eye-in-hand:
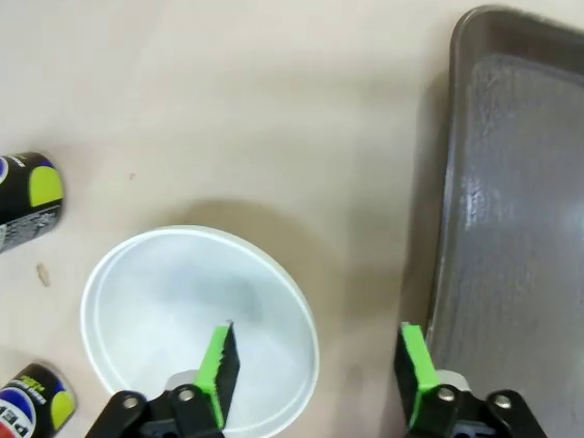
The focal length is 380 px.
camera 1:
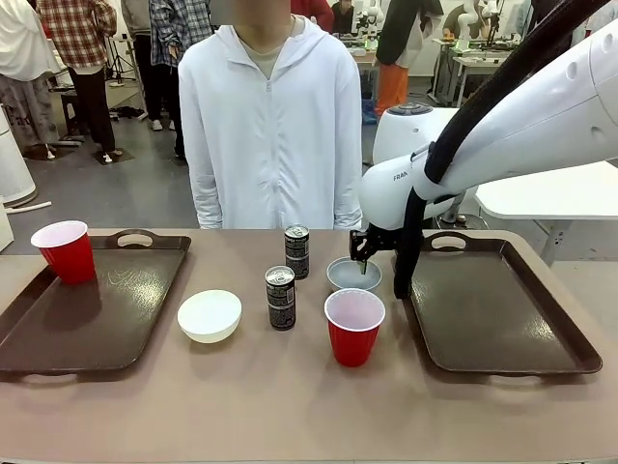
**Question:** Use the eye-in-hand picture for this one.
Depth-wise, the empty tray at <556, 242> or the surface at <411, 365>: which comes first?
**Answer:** surface at <411, 365>

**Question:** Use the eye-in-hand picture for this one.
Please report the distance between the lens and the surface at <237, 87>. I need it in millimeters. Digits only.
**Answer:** 178

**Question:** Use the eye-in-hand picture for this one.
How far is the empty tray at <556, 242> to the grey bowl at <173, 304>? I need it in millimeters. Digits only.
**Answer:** 217

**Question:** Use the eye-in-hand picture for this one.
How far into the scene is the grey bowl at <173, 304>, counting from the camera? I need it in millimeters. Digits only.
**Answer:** 195

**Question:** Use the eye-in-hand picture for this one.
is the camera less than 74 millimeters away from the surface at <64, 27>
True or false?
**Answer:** False.

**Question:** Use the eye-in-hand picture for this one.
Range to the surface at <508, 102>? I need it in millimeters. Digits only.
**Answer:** 166

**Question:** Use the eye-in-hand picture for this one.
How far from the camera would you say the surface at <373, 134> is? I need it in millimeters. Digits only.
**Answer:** 177

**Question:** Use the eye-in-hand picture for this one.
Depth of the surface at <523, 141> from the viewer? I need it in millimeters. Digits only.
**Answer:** 168

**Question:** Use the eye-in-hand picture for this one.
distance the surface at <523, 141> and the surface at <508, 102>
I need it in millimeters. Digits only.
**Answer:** 22

